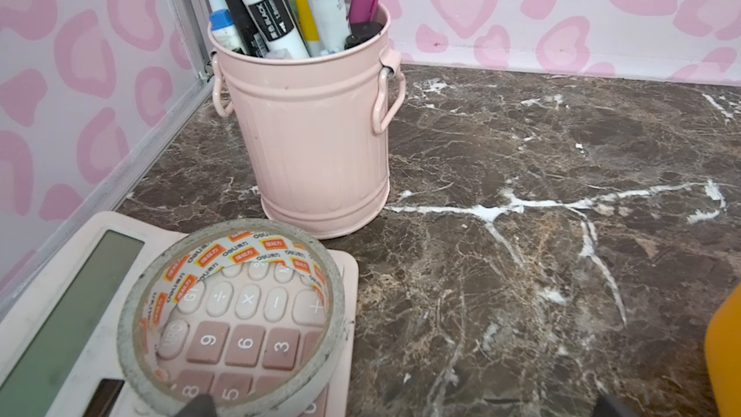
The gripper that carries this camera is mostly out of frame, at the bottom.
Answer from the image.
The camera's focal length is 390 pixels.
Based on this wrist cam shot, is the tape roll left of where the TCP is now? yes
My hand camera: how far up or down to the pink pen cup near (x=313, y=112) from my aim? up 0.035 m
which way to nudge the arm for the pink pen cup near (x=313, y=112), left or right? left
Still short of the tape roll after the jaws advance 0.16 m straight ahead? no
